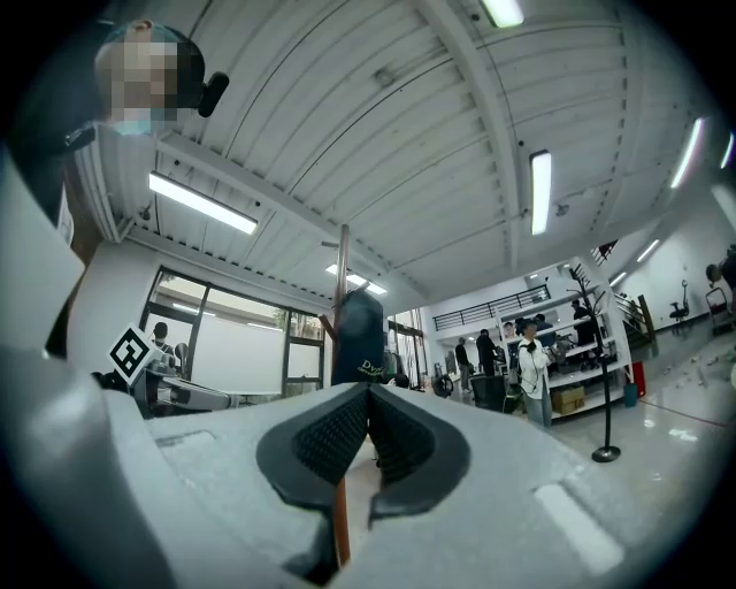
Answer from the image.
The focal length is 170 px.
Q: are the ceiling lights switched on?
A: Yes, the ceiling lights are on.
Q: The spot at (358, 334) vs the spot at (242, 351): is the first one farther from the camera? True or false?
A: False
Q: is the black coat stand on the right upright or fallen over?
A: Standing upright
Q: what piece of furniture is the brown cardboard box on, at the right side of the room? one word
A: Shelf
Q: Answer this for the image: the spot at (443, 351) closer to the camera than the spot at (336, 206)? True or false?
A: False
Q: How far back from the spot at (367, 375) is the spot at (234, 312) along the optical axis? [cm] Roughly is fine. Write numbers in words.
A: Two hundred twenty-eight centimetres
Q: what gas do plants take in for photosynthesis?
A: Carbon dioxide
